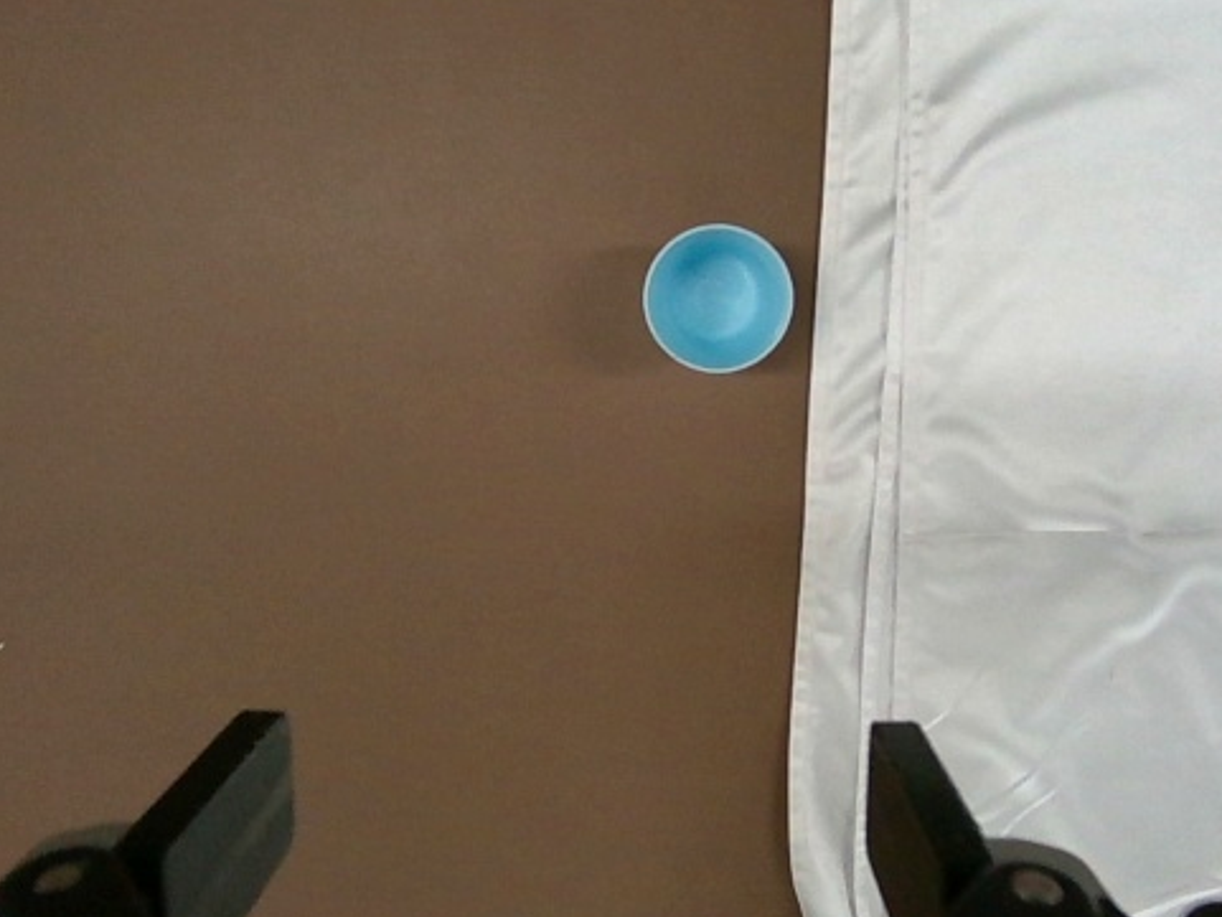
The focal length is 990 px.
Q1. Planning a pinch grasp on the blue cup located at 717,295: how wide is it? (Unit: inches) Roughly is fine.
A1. Roughly 3 in.

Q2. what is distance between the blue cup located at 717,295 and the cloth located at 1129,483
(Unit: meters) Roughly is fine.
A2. Roughly 0.27 m.

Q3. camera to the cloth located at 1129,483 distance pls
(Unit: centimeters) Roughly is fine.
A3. Roughly 59 cm.

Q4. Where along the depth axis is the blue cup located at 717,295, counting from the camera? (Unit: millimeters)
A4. Roughly 580 mm.

